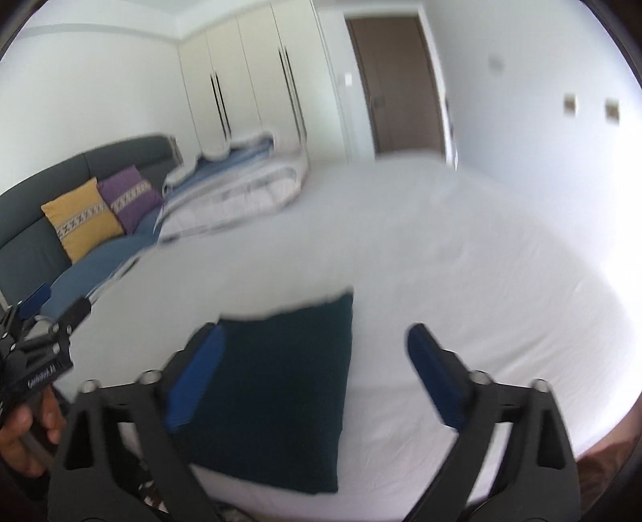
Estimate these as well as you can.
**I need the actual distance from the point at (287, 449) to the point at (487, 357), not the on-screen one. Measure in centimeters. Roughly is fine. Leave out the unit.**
29

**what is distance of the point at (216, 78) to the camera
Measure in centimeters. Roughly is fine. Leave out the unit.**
193

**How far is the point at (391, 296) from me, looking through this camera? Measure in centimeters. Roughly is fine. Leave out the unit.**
43

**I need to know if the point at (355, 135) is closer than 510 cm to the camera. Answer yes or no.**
Yes

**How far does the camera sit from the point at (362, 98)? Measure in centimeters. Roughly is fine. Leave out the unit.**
223

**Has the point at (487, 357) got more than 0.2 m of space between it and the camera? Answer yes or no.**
Yes

